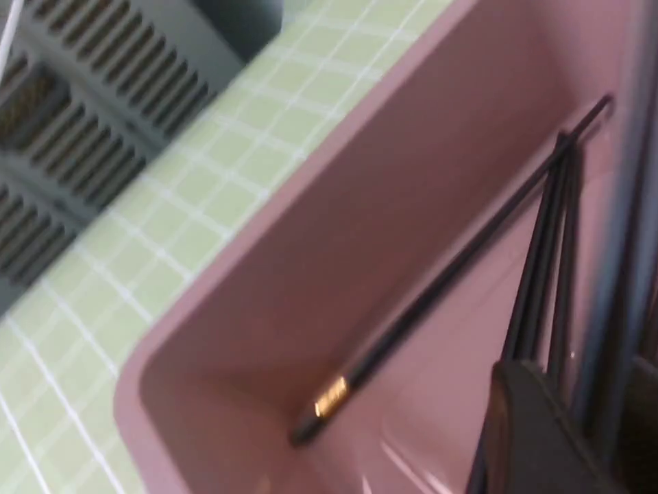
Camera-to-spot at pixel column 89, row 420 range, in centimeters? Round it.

35

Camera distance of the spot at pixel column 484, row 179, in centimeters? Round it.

28

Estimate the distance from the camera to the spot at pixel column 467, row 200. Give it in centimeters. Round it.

28

